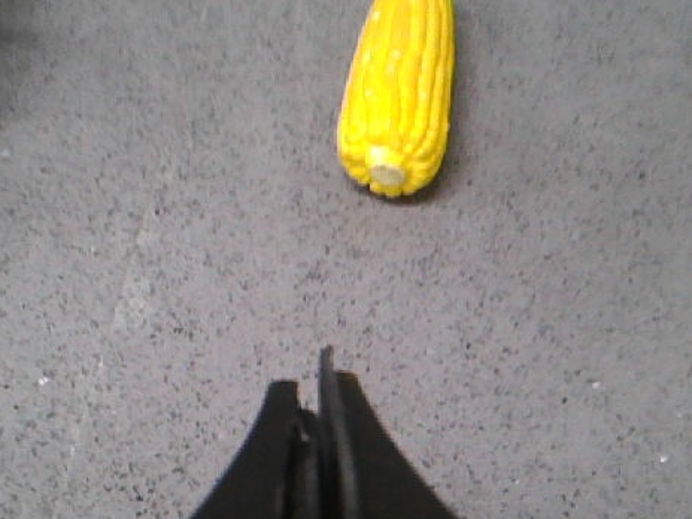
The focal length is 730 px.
(1) If the end effector travels 11 cm straight along where it's pointed, does it stop short of the corn @ column 397, row 100?
Solution: Yes.
(2) image from the wrist: is it up or down to get on the corn @ column 397, row 100
Solution: Up.
(3) So is the corn @ column 397, row 100 left of the fingers, or right of them?
Solution: Right.
